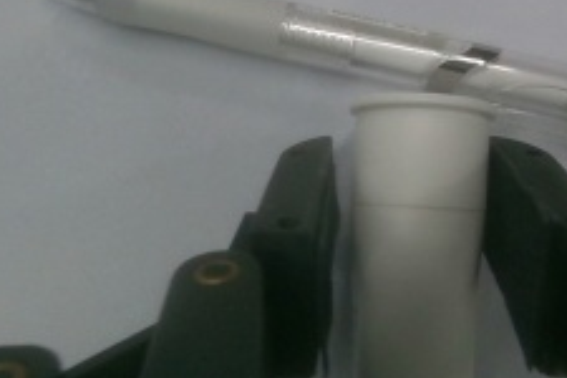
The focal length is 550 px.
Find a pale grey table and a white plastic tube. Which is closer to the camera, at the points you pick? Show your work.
Pale grey table: at (13, 225), depth ≈ 11.1 cm
White plastic tube: at (417, 263), depth ≈ 8.1 cm
Comparison: 8.1 < 11.1
Closer: white plastic tube
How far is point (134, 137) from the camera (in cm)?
11.3
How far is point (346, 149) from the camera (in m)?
0.113
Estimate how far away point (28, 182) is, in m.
0.112
